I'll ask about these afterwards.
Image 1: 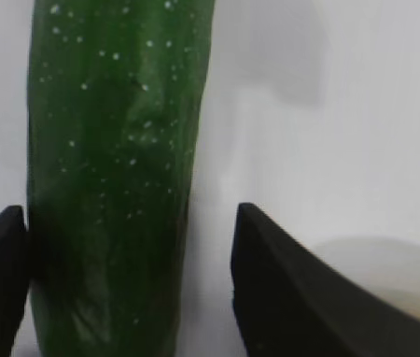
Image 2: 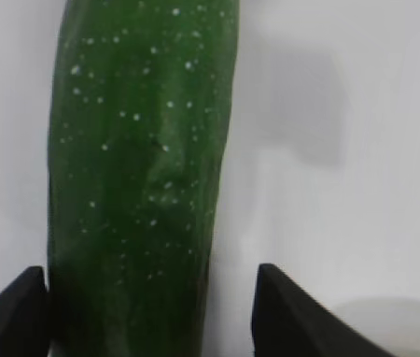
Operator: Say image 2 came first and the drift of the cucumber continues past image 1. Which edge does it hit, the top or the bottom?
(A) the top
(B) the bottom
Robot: A
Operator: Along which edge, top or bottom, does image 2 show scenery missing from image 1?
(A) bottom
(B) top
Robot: B
